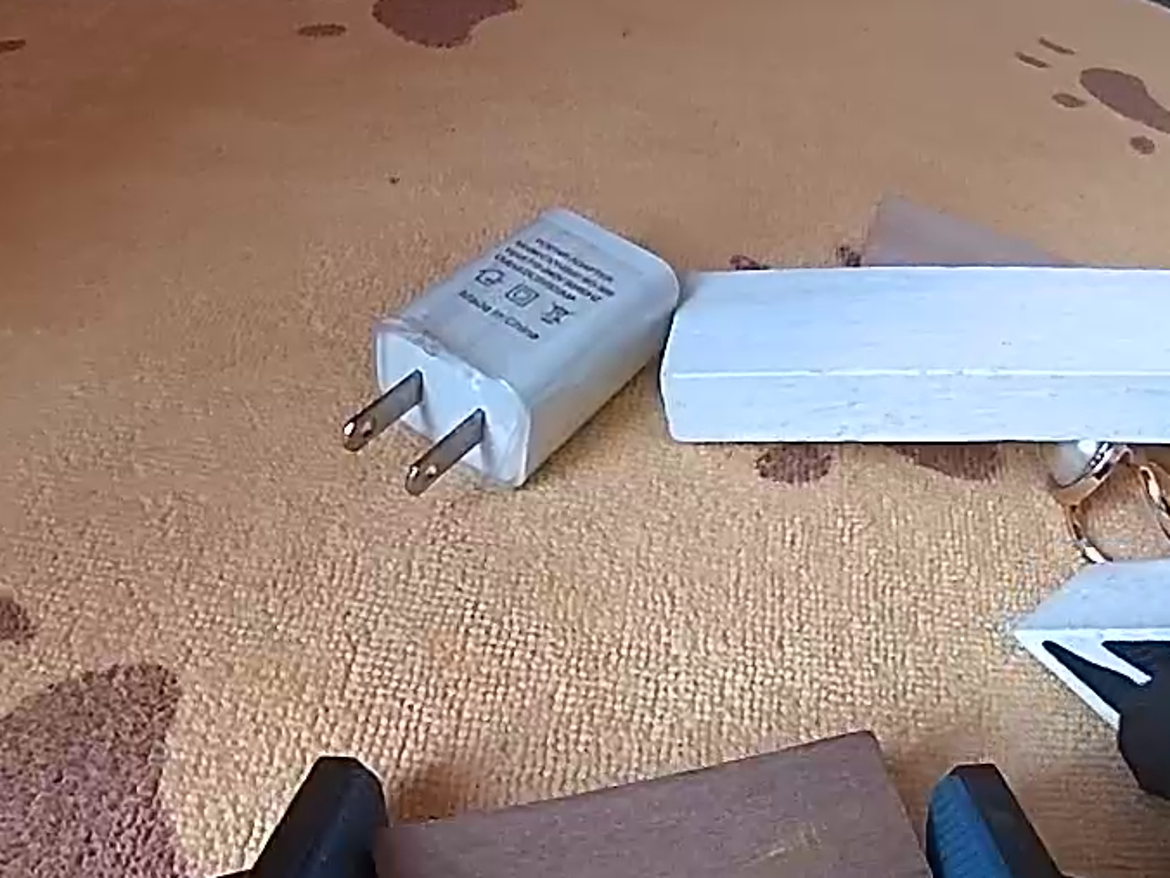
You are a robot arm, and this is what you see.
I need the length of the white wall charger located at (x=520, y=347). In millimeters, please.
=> About 47 mm
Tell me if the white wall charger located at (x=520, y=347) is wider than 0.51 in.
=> Yes
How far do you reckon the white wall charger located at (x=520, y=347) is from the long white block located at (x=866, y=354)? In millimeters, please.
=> About 54 mm
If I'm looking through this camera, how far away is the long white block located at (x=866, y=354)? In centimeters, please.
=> About 16.4 cm
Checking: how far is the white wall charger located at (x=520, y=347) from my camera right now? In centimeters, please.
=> About 15.5 cm
